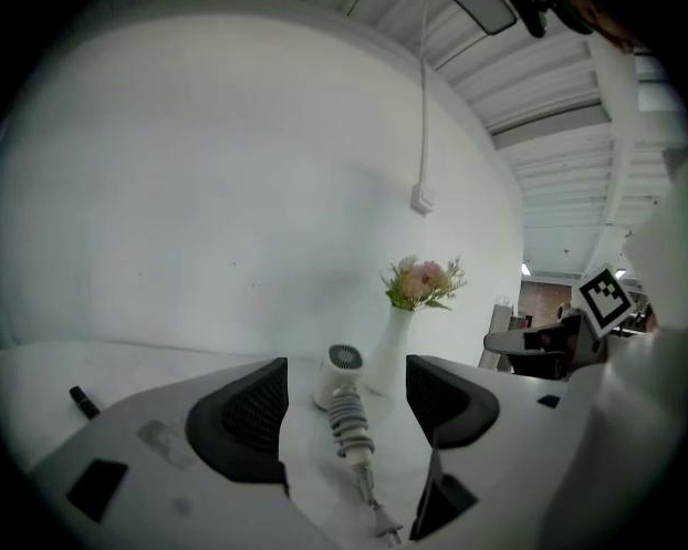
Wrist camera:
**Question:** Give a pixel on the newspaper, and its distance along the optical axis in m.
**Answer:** no newspaper in view

